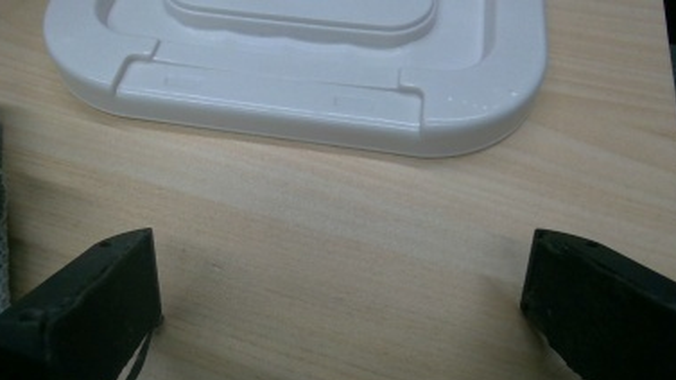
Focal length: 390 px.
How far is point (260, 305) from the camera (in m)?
0.100
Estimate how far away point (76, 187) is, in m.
0.116
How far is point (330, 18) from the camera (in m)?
0.129
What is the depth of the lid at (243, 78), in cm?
11.9
